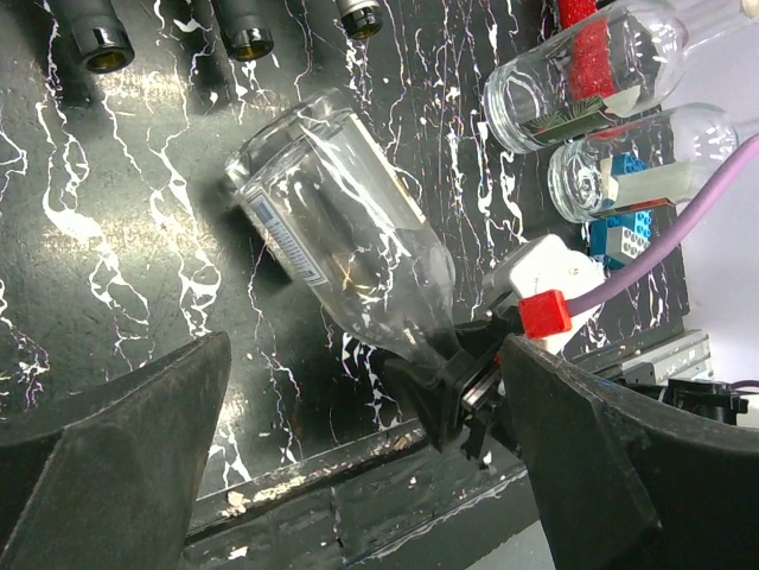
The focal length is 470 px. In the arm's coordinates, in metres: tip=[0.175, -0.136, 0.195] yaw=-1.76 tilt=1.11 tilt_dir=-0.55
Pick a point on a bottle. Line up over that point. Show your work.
Bottle: pixel (610, 68)
Where the gripper would land: (200, 342)
Gap right in the image: about 0.276 m
Gap up in the image: about 0.225 m
Image right, in the arm's axes = (cos(yaw), sin(yaw)) = (cos(-1.76), sin(-1.76)) = (-0.188, -0.982)
Image up, in the arm's axes = (-sin(yaw), cos(yaw)) = (0.982, -0.188)
Move = gap right * image right + gap up * image up = 0.276 * (-0.188, -0.982) + 0.225 * (0.982, -0.188) = (0.169, -0.313) m
Goal = tip + move = (0.175, -0.136) + (0.169, -0.313) = (0.344, -0.449) m
Distance to move = sqrt(0.169^2 + (-0.313)^2) = 0.356 m
Lined up before the move (within 0.02 m)? 0.356 >= 0.02, so no
